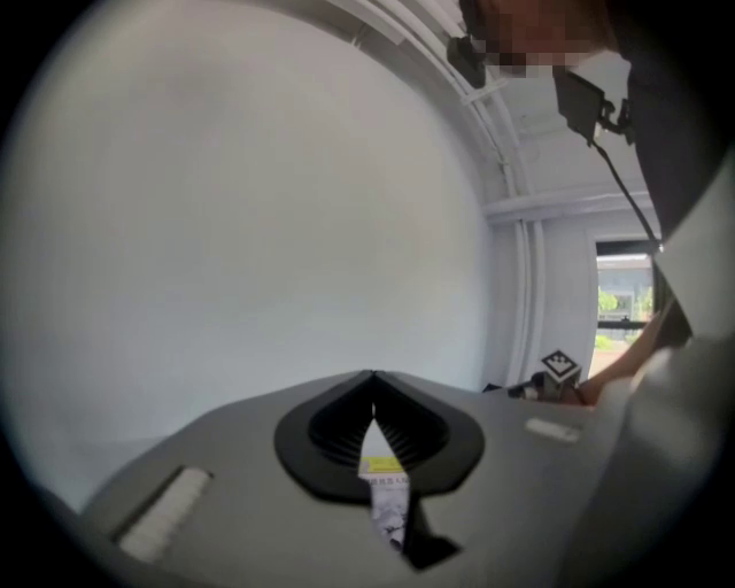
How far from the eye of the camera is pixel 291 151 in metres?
0.363

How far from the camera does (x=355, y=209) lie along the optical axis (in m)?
0.492

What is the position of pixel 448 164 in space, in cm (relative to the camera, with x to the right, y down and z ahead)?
(48.2, -76.8, 87.6)

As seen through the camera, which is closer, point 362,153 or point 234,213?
point 234,213

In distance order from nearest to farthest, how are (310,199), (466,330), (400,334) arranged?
1. (310,199)
2. (400,334)
3. (466,330)

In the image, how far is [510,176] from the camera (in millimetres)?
1113

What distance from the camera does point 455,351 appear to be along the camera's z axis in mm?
909

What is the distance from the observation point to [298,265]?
39.3cm

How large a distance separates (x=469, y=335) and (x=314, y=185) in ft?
3.803

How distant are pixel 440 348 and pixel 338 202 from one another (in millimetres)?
777

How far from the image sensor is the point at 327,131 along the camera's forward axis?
424 mm

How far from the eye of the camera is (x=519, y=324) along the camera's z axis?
1188 millimetres

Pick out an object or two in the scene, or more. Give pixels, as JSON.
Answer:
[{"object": "cover", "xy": [385, 482]}]

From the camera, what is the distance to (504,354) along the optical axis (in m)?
1.331

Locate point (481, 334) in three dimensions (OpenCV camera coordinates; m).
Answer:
(0.865, 0.352, 1.183)

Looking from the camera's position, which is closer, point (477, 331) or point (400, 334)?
point (400, 334)

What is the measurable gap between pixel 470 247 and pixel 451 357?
0.692 metres

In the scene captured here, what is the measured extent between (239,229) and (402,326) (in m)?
0.574
